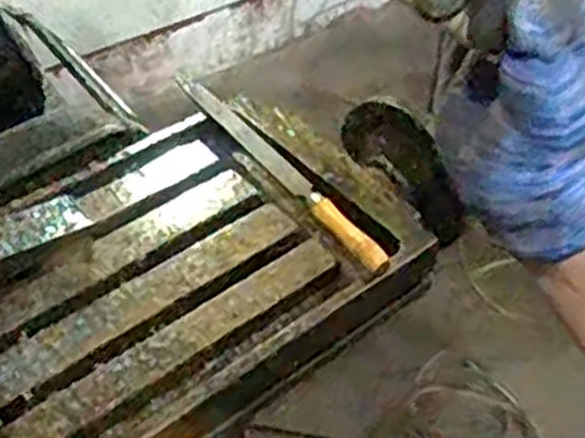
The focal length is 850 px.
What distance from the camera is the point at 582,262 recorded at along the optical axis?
0.35 m

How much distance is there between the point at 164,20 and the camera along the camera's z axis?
201.4cm

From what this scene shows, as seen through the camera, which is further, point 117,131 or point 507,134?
point 117,131

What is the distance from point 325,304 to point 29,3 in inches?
56.63

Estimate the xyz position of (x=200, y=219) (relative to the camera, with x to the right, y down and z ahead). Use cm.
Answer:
(-7.1, 0.0, 65.3)

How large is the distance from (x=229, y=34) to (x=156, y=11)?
223mm

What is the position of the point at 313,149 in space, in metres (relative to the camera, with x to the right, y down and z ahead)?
(0.018, -0.060, 0.716)

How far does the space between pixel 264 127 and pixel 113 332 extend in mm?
239

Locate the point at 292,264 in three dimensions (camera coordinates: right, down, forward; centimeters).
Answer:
(0.0, 3.3, 61.9)

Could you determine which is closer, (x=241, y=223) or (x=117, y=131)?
(x=241, y=223)

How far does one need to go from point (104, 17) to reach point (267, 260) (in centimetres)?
146.4

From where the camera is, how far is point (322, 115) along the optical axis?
7.532 feet

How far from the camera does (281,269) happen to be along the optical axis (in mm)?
616

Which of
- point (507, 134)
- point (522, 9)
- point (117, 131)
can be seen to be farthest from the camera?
point (117, 131)

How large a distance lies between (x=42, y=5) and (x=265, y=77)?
0.65m

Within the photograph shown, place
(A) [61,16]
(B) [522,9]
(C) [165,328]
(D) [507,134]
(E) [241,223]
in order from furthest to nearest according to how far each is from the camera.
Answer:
(A) [61,16], (E) [241,223], (C) [165,328], (D) [507,134], (B) [522,9]

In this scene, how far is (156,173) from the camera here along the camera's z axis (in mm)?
689

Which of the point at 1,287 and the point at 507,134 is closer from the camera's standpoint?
the point at 507,134

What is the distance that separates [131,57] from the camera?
2.07 m

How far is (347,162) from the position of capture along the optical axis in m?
0.70

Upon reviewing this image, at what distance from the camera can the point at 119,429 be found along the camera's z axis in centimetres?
53.5

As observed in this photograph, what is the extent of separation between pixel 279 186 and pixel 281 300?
0.409 feet

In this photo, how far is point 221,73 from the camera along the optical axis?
86.04 inches
